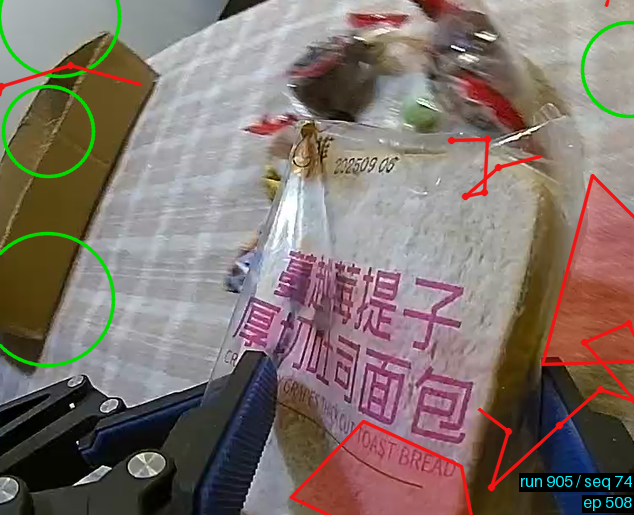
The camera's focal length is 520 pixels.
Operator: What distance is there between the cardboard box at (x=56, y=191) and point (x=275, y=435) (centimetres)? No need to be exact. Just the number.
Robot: 31
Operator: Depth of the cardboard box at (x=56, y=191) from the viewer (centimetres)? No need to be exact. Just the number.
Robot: 36
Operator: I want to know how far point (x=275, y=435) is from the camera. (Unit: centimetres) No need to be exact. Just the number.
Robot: 13
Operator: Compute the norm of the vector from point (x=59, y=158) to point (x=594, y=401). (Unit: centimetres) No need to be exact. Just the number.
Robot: 38
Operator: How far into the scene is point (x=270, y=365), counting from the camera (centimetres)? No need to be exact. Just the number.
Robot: 12
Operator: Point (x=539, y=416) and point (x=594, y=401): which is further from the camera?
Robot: point (x=594, y=401)
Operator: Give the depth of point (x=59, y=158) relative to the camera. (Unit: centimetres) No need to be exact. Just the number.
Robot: 36
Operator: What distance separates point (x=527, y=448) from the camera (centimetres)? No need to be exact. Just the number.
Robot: 10
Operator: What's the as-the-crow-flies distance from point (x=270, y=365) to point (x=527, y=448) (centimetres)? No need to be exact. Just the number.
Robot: 6
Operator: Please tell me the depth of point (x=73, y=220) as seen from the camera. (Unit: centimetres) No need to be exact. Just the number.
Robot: 38
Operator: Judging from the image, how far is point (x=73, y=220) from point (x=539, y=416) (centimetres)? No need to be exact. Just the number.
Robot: 37
